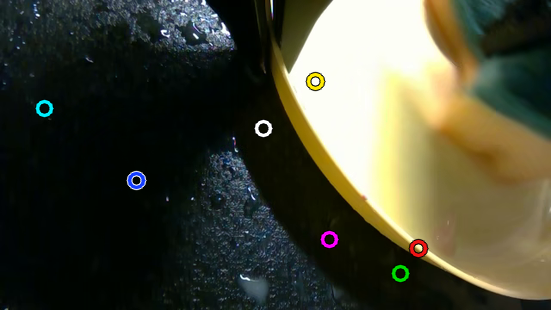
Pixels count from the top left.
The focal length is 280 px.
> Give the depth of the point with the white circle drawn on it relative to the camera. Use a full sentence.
Relative to the camera, the point with the white circle drawn on it sits at a depth of 9.0 cm.
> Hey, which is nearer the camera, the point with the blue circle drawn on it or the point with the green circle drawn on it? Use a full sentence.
Between the point with the blue circle drawn on it and the point with the green circle drawn on it, the one closer to the camera is the point with the blue circle drawn on it.
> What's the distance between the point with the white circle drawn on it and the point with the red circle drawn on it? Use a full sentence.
In the real scene, the point with the white circle drawn on it and the point with the red circle drawn on it are separated by 6.8 cm, point to point.
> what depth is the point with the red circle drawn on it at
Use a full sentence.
The estimated depth of the point with the red circle drawn on it from the camera is 9.7 cm.
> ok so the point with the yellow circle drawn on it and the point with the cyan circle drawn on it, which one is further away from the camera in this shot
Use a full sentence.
When the point with the yellow circle drawn on it and the point with the cyan circle drawn on it are compared by camera distance, the farther is the point with the yellow circle drawn on it.
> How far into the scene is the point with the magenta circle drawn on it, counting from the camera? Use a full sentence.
The distance from the camera to the point with the magenta circle drawn on it comes out to 8.6 cm.
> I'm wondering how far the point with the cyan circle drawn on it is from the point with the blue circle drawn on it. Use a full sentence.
Between the point with the blue circle drawn on it and the point with the cyan circle drawn on it, the distance is 2.8 cm.
